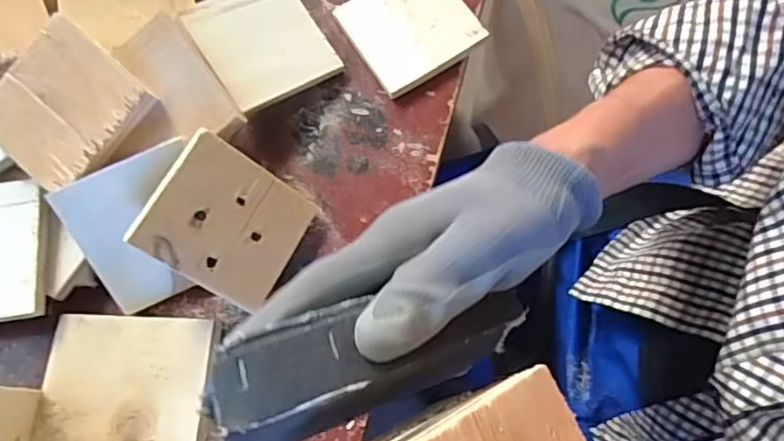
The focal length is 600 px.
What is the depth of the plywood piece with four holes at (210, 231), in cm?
37.7
